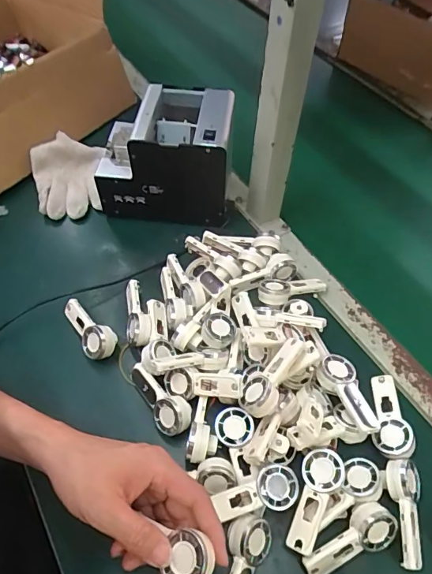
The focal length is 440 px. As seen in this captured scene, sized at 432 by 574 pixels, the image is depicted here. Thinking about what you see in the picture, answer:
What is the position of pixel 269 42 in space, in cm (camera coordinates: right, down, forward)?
(6.0, -27.4, 49.1)

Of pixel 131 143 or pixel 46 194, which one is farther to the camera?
pixel 46 194

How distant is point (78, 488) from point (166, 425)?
0.483 feet

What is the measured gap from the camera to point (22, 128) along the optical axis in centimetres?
67.0

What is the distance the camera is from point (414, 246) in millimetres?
691

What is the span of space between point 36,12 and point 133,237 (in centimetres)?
54.6

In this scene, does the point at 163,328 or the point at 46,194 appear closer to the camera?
the point at 163,328

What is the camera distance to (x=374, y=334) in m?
0.569

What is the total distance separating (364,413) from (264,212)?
0.325 meters

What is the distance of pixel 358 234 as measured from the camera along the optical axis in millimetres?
738

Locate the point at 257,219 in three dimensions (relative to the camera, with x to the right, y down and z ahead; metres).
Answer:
(0.063, -0.103, 0.673)

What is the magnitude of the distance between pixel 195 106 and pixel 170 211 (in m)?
0.152

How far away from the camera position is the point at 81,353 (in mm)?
579

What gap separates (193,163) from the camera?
562mm

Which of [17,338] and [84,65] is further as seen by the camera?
[84,65]

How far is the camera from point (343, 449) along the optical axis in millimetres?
473

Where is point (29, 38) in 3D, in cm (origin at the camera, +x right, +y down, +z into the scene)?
(-37.9, -50.7, 88.8)

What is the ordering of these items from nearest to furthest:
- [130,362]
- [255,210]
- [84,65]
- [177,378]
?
[177,378] < [130,362] < [255,210] < [84,65]

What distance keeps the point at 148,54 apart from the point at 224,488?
1.071 meters

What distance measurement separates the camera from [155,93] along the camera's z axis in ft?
1.878

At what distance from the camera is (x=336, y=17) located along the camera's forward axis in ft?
3.737

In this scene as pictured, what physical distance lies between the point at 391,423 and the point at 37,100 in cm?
67.5

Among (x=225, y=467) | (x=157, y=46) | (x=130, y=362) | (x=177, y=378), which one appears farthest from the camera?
(x=157, y=46)
